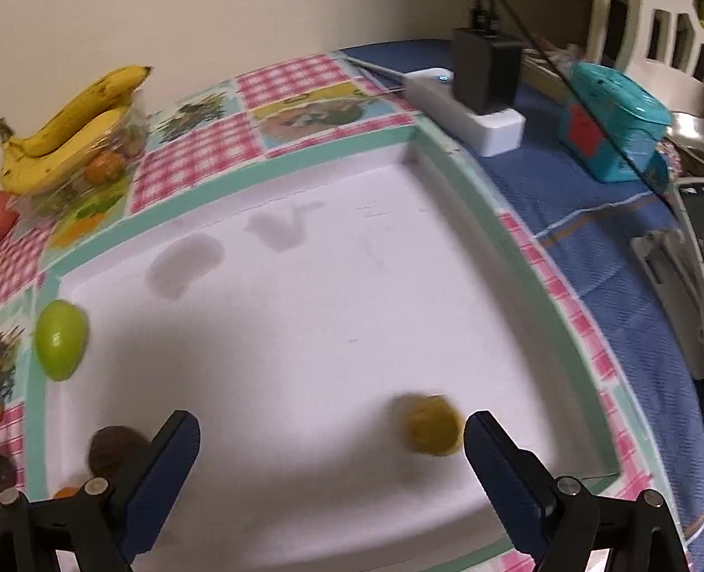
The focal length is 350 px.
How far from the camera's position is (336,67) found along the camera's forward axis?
356 mm

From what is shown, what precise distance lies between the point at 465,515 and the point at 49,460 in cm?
23.3

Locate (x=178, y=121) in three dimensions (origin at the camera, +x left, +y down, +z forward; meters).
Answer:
(0.202, -0.202, 0.340)

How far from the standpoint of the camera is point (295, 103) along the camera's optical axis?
1.030 ft

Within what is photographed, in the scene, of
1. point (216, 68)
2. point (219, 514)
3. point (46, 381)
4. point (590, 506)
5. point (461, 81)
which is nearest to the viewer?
point (590, 506)

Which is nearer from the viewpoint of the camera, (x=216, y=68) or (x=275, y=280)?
(x=275, y=280)

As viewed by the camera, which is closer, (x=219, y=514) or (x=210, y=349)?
(x=219, y=514)

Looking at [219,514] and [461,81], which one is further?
[461,81]

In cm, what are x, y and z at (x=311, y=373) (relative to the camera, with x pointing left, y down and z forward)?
(1.9, 4.1, 15.7)

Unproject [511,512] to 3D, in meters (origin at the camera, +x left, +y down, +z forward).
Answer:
(-0.042, 0.056, 0.067)

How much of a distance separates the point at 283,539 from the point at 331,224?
0.564ft

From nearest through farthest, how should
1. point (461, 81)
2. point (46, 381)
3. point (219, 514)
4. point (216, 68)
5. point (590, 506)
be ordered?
point (590, 506) → point (219, 514) → point (46, 381) → point (461, 81) → point (216, 68)

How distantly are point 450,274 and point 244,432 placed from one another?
0.431ft

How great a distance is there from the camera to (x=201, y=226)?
0.22 m

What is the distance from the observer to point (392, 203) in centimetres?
21.0

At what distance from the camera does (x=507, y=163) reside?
23.3 centimetres

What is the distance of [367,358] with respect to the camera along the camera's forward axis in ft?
0.52

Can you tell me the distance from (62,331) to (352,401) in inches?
7.03

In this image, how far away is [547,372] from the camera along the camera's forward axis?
142 millimetres

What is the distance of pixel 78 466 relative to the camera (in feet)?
0.44

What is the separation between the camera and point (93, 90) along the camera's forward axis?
0.24 m

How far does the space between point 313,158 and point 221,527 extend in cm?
21.5

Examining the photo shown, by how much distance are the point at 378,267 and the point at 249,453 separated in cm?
11.5
